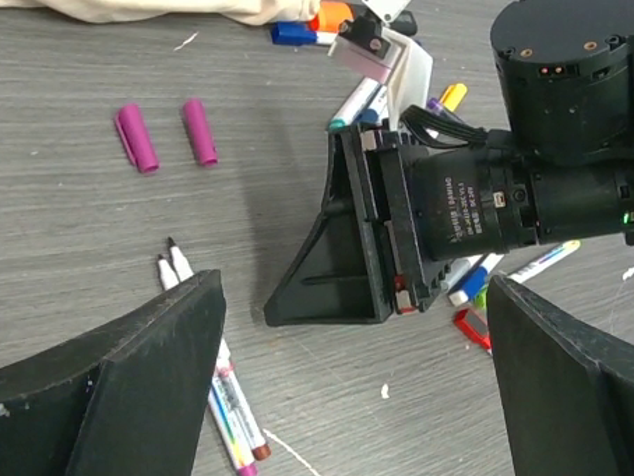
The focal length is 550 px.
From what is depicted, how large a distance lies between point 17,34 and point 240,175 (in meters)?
0.15

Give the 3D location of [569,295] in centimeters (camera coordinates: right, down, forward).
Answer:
(22.0, 5.0, 46.2)

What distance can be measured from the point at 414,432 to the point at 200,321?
268 millimetres

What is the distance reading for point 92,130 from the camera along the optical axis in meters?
0.33

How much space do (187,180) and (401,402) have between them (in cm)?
19.8

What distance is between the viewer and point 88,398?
78mm

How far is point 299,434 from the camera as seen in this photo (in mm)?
325

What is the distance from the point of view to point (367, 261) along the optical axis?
0.887 ft

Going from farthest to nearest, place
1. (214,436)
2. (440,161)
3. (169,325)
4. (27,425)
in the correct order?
(214,436) → (440,161) → (169,325) → (27,425)

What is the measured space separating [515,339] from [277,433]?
0.23m

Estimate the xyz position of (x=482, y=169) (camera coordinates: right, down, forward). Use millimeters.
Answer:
(80, -33, 257)

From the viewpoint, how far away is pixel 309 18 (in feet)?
1.35

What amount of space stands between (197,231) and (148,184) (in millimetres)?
39

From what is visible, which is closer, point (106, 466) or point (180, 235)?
point (106, 466)

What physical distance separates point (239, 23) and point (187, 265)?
0.19m

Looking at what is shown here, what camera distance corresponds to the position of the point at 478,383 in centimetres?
39.1

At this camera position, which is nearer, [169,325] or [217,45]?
[169,325]

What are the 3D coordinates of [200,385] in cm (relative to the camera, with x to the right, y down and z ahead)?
(-2.7, 3.4, 13.0)

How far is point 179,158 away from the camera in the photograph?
34.7cm

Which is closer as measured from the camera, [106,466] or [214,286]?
[106,466]

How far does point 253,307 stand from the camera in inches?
13.28

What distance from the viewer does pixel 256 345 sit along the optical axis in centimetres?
33.1

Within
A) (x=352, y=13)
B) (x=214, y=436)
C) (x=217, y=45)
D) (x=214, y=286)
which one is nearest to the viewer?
(x=214, y=286)
